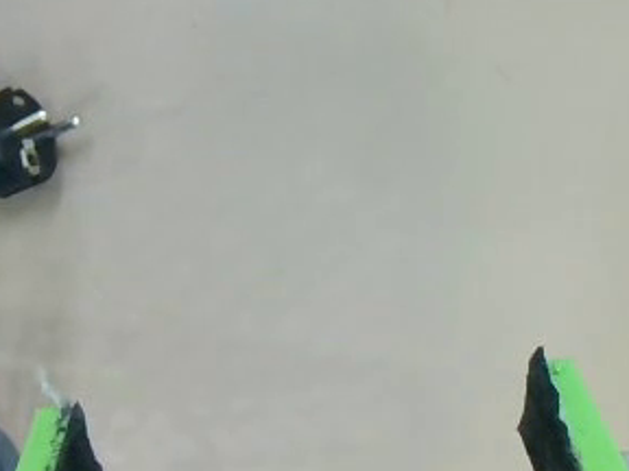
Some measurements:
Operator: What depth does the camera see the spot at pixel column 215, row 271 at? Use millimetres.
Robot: The camera is 298 millimetres from the spot at pixel column 215, row 271.
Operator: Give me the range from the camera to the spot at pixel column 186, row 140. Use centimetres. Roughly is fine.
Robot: About 30 centimetres.
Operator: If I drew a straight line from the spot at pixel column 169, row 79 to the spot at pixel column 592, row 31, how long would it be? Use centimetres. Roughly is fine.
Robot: Best guess: 17 centimetres.
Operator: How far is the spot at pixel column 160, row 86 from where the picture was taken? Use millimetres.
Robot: Somewhere near 296 millimetres.
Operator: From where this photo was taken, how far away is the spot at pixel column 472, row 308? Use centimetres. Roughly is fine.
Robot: It's roughly 30 centimetres from the lens.
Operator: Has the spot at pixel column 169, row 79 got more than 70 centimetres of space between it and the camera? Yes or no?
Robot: no
